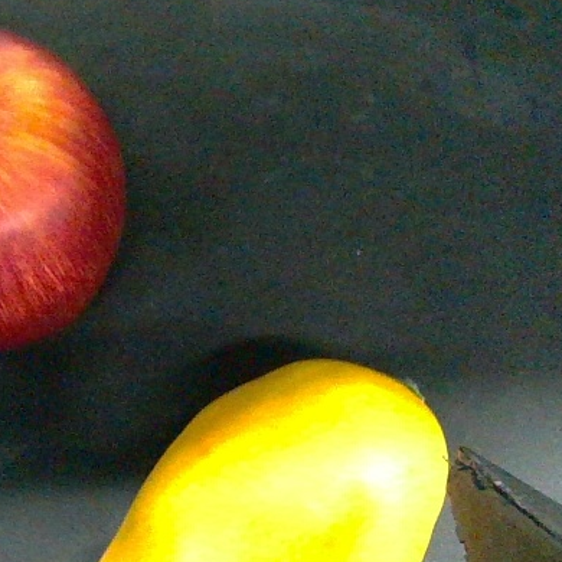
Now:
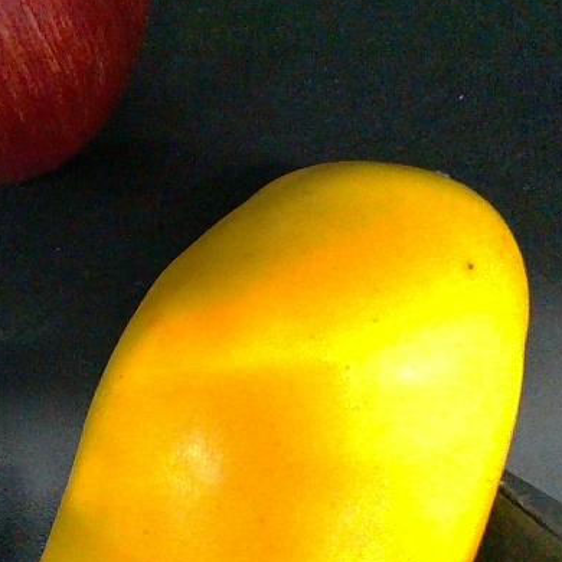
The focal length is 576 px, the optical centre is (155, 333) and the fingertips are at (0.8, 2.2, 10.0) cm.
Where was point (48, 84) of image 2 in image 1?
[56, 297]
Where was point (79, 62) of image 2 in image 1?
[76, 281]
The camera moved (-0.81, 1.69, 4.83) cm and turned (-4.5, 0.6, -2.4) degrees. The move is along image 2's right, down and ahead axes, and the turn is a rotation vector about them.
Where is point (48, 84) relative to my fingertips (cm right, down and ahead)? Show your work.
Match in image 1: (56, 297)
Lens distortion: small
Without the rotation = (56, 297) rotated by (4.5, -0.6, 2.4) degrees = (51, 247)
Shift in y = 247 - 84 = 163 px
Pixels from centre = 247 - 333 = -86 px
Depth = (focal length * move down - pixels from centre * move ahead) / shift = (576 * 1.69 - (-86) * 4.83) / 163 = (973.44 - (-415.38)) / 163 = 1388.82 / 163 = 8.5 cm
Right of the camera = (x - centre x) * depth / focal length = (48 - 155) * 8.5 / 576 = -1.6 cm
Down from the camera = (y - centre y) * depth / focal length = (84 - 333) * 8.5 / 576 = -3.7 cm
From the fingertips = (right, down, depth) - fingertips = (-1.6, -3.7, 8.5) - (0.8, 2.2, 10.0) = (-2.4, -5.9, -1.5) cm
Would the fingertips close on that exact spot? no
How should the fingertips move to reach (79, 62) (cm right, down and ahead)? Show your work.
Match in image 1: (76, 281)
Lens distortion: small
Without the rotation = (76, 281) rotated by (4.5, -0.6, 2.4) degrees = (72, 231)
Shift in y = 231 - 62 = 169 px
Pixels from centre = 231 - 333 = -102 px
Depth = (focal length * move down - pixels from centre * move ahead) / shift = (576 * 1.69 - (-102) * 4.83) / 169 = (973.44 - (-492.66)) / 169 = 1466.1 / 169 = 8.7 cm
Right of the camera = (x - centre x) * depth / focal length = (79 - 155) * 8.7 / 576 = -1.1 cm
Down from the camera = (y - centre y) * depth / focal length = (62 - 333) * 8.7 / 576 = -4.1 cm
From the fingertips = (right, down, depth) - fingertips = (-1.1, -4.1, 8.7) - (0.8, 2.2, 10.0) = (-1.9, -6.3, -1.3) cm
Would the fingertips close on that exact spot? no
